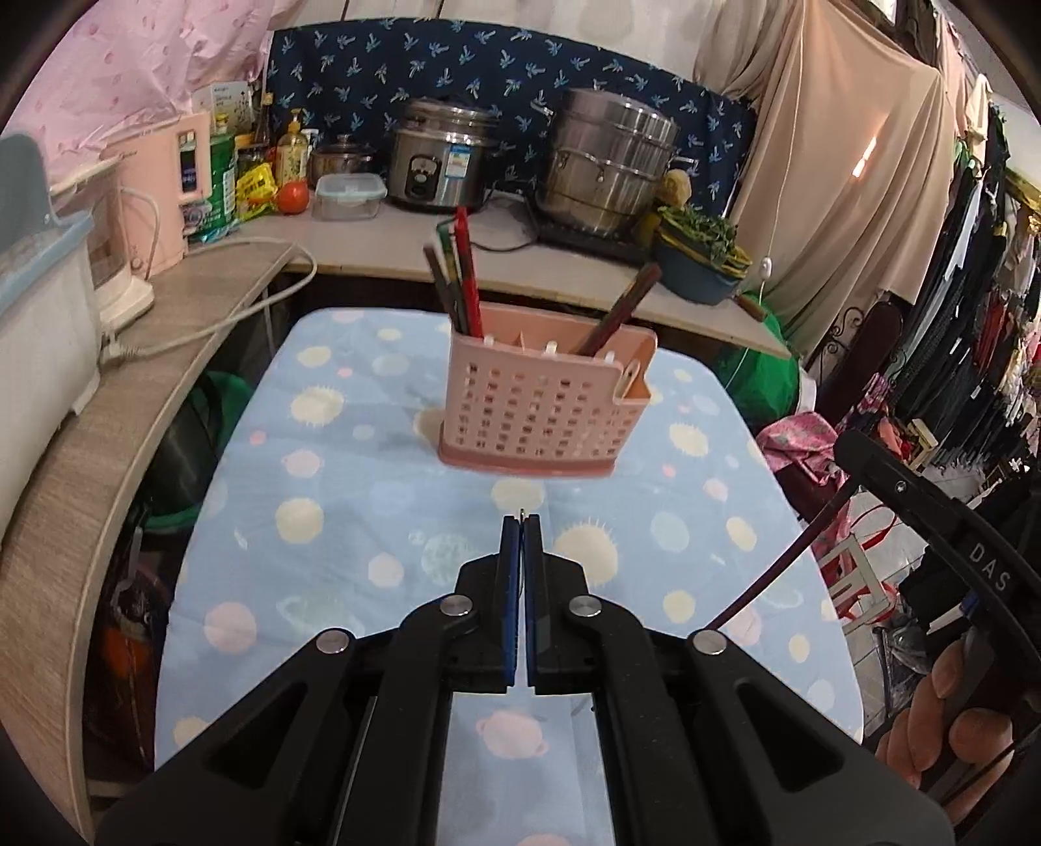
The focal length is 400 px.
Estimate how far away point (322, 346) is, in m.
0.474
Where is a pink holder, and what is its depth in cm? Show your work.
Position in the image: (526, 407)
Edges: (447, 382), (645, 406)
Size in pixels = √((645 - 447)² + (406 - 382)²) = 199 px
Real size ≈ 17.8 cm
Distance = focal length × real size / size in pixels = 400 × 17.8 / 199 = 35.8 cm
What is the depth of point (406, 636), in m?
0.066
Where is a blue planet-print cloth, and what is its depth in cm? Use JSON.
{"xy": [334, 518], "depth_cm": 31.6}
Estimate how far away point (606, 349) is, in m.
0.379
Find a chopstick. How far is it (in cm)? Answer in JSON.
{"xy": [648, 274], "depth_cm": 32.1}
